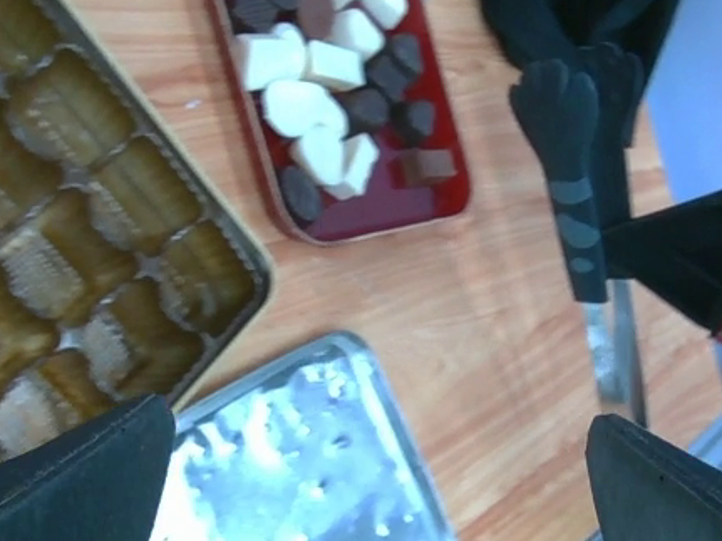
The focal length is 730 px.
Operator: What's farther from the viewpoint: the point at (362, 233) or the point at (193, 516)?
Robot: point at (362, 233)
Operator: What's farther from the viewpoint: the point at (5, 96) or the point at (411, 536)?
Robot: point at (411, 536)
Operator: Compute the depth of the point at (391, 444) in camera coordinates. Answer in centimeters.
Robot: 42.1
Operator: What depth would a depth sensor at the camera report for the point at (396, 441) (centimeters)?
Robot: 42.4
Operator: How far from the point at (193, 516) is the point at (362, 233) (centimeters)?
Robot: 19.3
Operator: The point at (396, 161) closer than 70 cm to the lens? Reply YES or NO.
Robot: YES
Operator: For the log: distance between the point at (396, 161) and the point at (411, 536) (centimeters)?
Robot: 23.5
